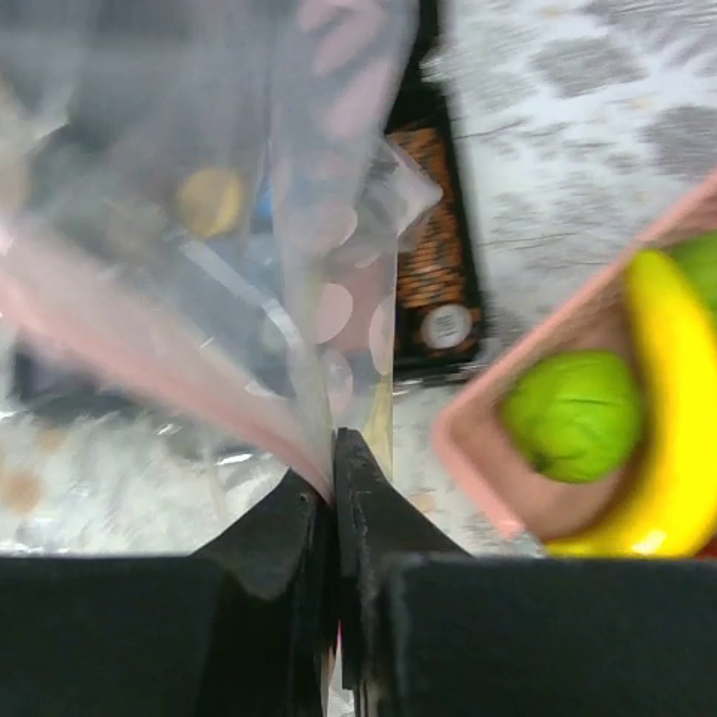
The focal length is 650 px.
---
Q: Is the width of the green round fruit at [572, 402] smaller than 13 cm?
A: Yes.
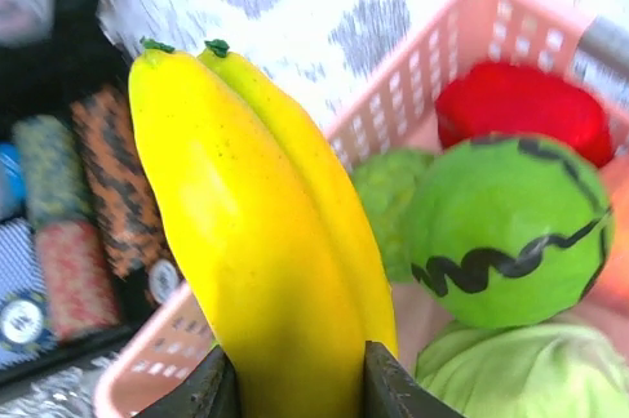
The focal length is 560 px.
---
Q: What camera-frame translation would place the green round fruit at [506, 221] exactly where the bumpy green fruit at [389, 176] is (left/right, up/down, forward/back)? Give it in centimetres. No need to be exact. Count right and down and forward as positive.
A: -3, -3, 7
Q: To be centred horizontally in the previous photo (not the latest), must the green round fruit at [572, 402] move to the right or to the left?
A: left
